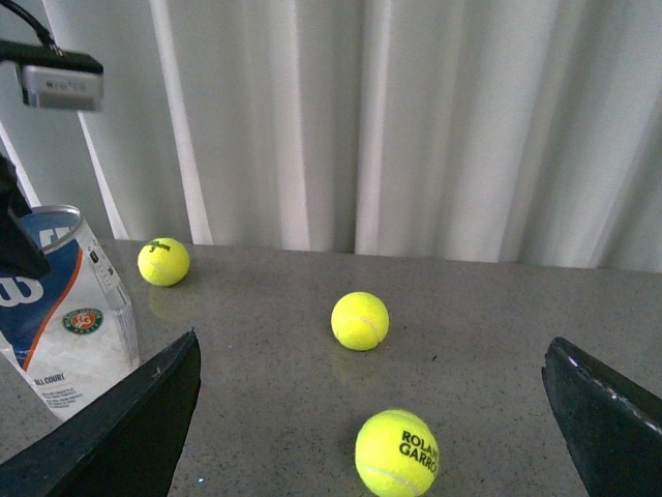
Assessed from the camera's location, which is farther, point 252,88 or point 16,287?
point 252,88

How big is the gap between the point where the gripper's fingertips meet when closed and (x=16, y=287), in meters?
0.27

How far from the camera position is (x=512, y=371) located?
46.2cm

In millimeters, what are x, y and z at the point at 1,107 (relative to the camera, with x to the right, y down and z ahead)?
(-500, -222, 619)

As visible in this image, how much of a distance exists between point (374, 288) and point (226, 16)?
1.377 feet

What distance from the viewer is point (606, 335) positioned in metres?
0.52

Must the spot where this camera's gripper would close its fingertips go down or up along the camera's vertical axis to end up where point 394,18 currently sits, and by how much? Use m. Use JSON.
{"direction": "up", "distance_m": 0.304}

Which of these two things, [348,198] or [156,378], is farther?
[348,198]

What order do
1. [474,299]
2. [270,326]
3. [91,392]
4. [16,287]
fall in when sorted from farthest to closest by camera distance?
[474,299] → [270,326] → [91,392] → [16,287]

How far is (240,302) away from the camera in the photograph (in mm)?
572

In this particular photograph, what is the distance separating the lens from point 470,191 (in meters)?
0.62

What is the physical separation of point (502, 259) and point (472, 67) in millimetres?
310

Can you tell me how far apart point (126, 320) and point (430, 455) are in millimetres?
268

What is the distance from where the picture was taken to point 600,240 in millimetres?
637

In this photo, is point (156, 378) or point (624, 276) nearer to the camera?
point (156, 378)

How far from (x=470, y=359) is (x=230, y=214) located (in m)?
0.44

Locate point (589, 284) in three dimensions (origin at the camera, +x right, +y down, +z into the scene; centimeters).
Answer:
(38.9, 4.6, 61.7)

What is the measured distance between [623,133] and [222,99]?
0.55 m

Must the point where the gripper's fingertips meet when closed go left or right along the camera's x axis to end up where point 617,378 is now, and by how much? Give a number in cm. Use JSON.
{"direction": "right", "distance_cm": 4.9}

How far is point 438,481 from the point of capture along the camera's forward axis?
1.157ft

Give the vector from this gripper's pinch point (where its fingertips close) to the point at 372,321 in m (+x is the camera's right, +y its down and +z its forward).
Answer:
(0.038, 0.053, 0.361)

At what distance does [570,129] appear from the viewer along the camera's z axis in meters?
0.58

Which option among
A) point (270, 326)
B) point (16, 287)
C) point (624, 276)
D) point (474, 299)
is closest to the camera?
point (16, 287)

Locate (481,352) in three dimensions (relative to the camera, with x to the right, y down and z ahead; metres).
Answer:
(0.178, 0.118, 0.488)

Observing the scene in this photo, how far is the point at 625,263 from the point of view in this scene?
2.215ft

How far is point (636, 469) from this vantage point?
73mm

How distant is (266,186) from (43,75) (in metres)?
0.44
